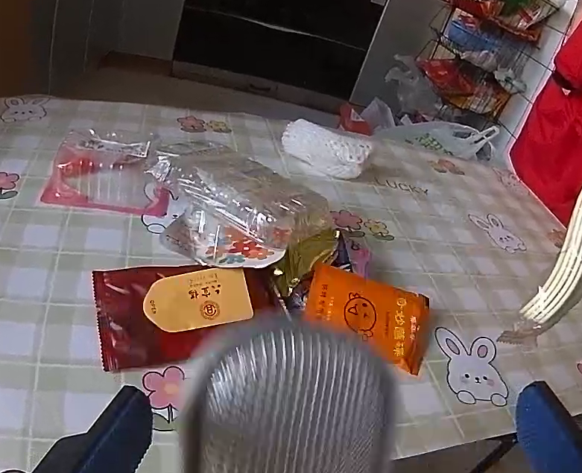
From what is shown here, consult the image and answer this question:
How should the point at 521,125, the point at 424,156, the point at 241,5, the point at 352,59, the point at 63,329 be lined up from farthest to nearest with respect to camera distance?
the point at 352,59
the point at 241,5
the point at 521,125
the point at 424,156
the point at 63,329

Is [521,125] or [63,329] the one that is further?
[521,125]

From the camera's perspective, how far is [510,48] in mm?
1493

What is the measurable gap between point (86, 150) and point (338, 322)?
0.38 m

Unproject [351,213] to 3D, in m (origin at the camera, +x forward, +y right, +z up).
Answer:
(0.573, 0.076, 0.029)

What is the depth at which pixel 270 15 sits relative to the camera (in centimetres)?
199.5

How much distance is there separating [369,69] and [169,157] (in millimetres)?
1911

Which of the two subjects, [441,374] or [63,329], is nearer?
[63,329]

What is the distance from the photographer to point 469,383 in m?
0.39

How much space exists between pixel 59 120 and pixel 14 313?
35.7cm

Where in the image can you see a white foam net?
(327,149)

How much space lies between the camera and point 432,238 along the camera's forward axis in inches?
22.97

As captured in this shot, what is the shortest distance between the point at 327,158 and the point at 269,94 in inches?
67.82

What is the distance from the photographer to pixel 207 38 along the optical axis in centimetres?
205.0

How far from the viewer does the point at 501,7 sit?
4.657ft

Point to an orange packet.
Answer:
(372, 328)

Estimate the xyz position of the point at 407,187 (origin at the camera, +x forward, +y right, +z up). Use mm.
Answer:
(683, 177, 76)

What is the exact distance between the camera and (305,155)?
633 mm

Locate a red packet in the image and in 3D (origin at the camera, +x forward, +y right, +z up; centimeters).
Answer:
[178,313], at (34.2, -8.7, -5.8)

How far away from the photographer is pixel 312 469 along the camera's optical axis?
98 mm
